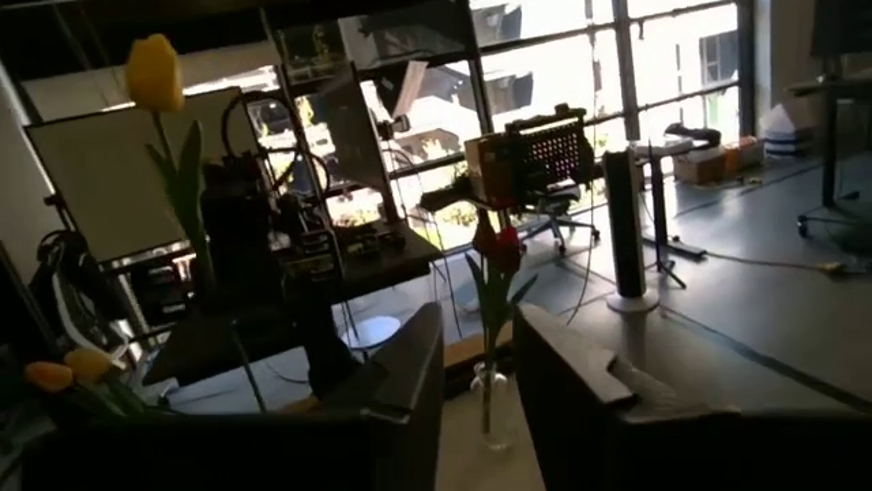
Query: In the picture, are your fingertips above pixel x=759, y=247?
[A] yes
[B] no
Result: [B]
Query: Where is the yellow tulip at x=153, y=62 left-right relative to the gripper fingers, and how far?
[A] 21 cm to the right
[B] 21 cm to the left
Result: [B]
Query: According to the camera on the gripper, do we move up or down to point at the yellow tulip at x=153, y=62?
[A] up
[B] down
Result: [A]
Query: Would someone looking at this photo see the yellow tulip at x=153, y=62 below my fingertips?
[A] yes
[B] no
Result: [B]
